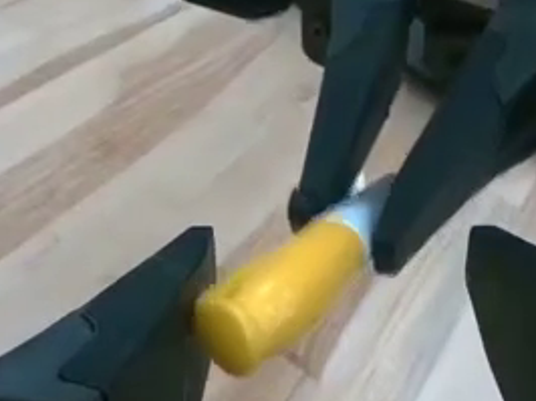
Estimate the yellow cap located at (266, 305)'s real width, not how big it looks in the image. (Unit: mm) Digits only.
12
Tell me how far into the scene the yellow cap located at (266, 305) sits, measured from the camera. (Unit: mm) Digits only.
90
